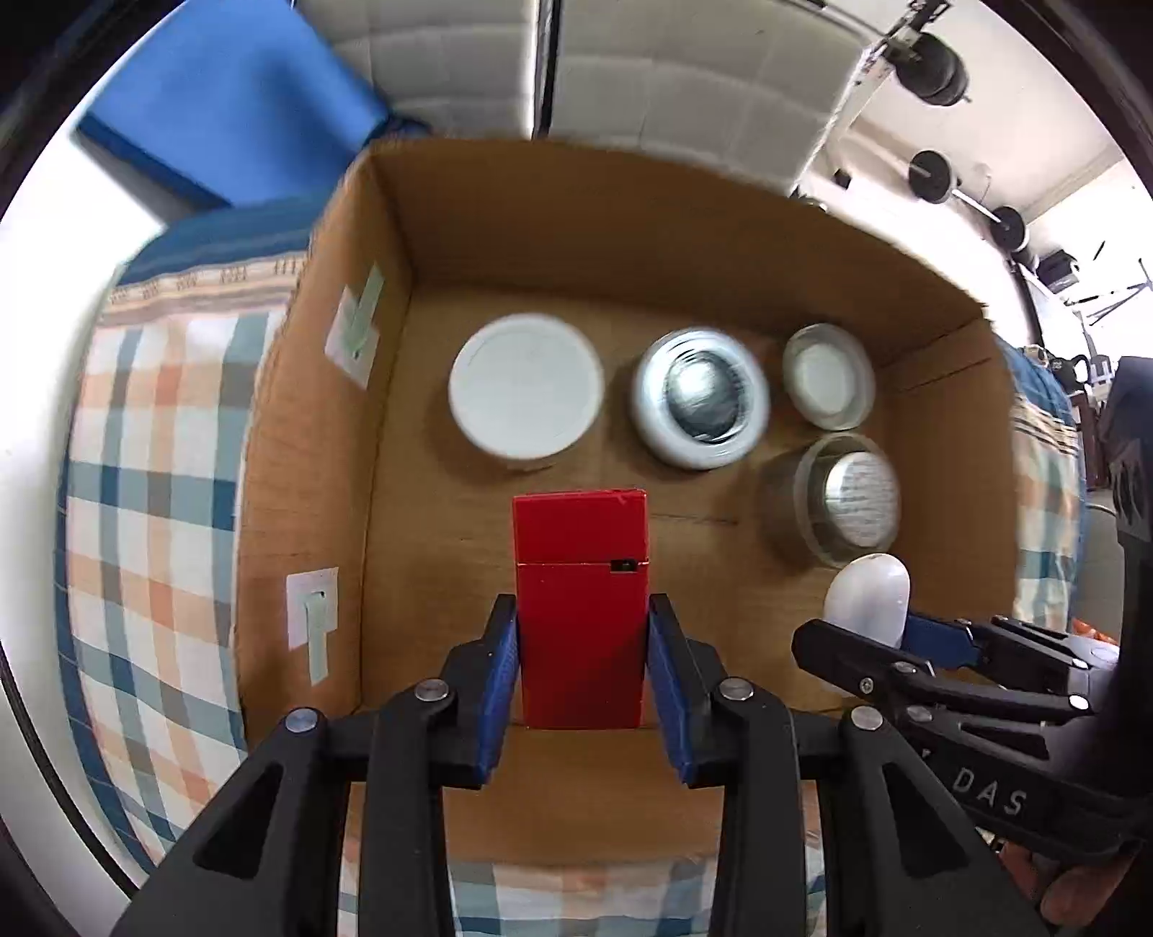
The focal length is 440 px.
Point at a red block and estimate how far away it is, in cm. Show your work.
Pixel: (582, 545)
Edge pixels: (517, 613), (646, 608)
Span in pixels = sqrt((646 - 517)^2 + (613 - 608)^2) = 129 px
Real span ≈ 3.0 cm
Distance from the camera = focal length * real span / span in pixels = 440 * 3.0 / 129 = 10.2 cm
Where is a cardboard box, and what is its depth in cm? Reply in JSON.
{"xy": [634, 249], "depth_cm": 17.9}
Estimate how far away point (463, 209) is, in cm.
15.6
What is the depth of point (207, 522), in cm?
18.9
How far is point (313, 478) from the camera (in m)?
0.14
